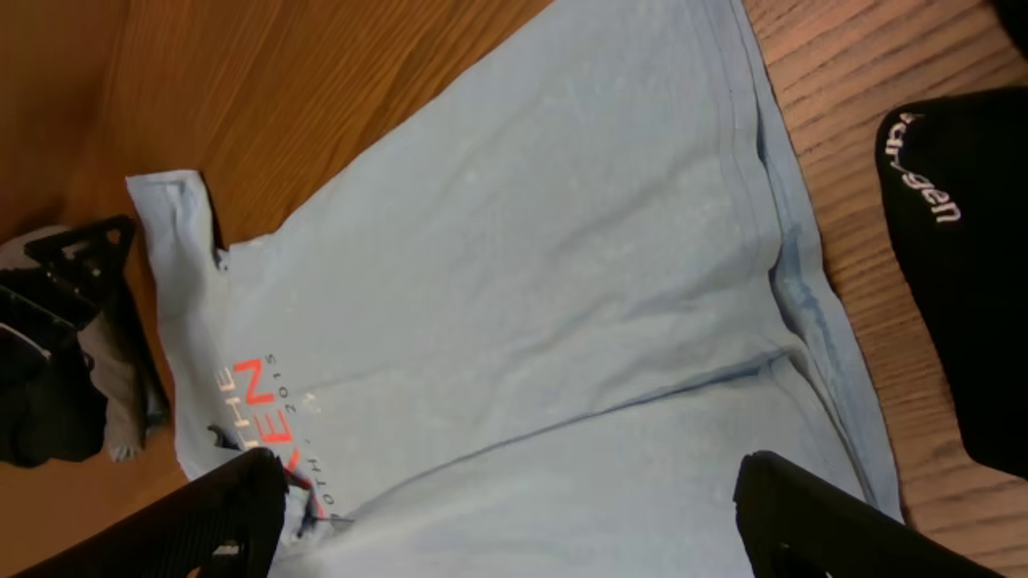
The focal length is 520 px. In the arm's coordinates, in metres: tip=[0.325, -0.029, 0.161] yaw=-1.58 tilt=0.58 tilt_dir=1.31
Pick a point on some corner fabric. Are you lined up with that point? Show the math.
Corner fabric: at (530, 326)
Spot straight below the gripper: (715, 274)
Error right in the image ≈ -0.096 m
Error up in the image ≈ -0.046 m
Image right, in the arm's axes = (cos(yaw), sin(yaw)) = (cos(-1.58), sin(-1.58)) = (-0.009, -1.000)
Image up, in the arm's axes = (-sin(yaw), cos(yaw)) = (1.000, -0.009)
Move = error right * image right + error up * image up = -0.096 * (-0.009, -1.000) + (-0.046) * (1.000, -0.009) = (-0.045, 0.096) m
Goal = tip + move = (0.325, -0.029) + (-0.045, 0.096) = (0.280, 0.067) m
Distance to move = sqrt((-0.045)^2 + 0.096^2) = 0.106 m
Lined up (within 0.02 m)? 0.106 >= 0.02, so no
